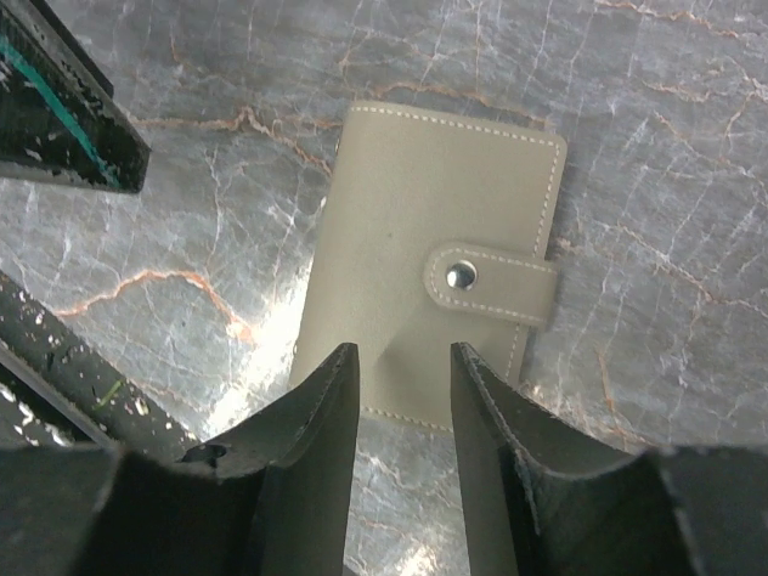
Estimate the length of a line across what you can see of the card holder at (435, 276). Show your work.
Actual span ≈ 10.4 cm
Edges: (405, 421), (465, 118)
Span in the image = √((465 - 405)² + (421 - 118)²) = 309 px
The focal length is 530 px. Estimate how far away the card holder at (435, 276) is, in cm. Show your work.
Distance = focal length × actual span / span in the image = 530 × 10.4 / 309 = 17.8 cm
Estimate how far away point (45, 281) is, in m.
0.211
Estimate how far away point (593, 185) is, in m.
0.186
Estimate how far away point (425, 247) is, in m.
0.176
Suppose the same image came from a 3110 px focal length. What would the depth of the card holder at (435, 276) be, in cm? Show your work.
Distance = focal length × actual span / span in the image = 3110 × 10.4 / 309 = 104.7 cm
